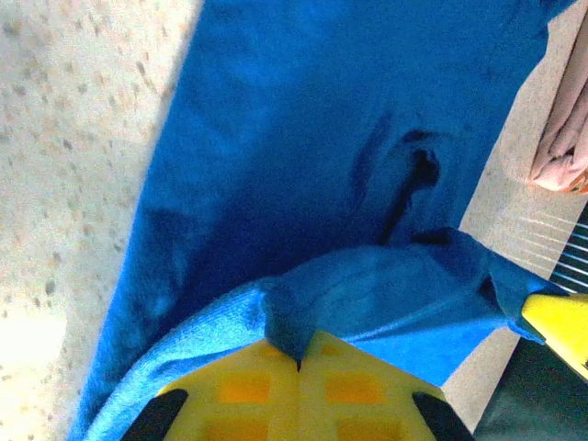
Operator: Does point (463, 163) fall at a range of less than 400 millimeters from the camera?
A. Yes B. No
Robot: A
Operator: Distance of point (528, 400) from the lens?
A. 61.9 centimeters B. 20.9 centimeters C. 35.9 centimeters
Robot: A
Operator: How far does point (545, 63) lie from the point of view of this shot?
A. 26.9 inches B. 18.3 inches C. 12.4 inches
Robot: C
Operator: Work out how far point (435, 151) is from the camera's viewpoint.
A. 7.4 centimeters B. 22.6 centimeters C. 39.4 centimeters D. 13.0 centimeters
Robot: B
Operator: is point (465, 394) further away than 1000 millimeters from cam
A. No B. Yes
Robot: A
